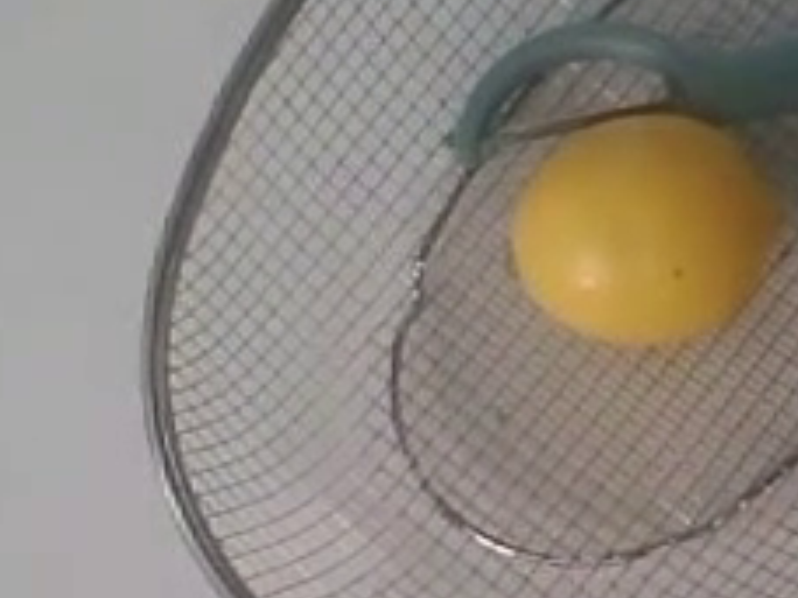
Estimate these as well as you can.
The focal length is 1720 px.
Prompt: Test: the yellow lemon width greater than 30 millimetres? Yes or no?
Response: Yes.

Prompt: depth of the yellow lemon
(Unit: mm) Digits only.
Response: 403

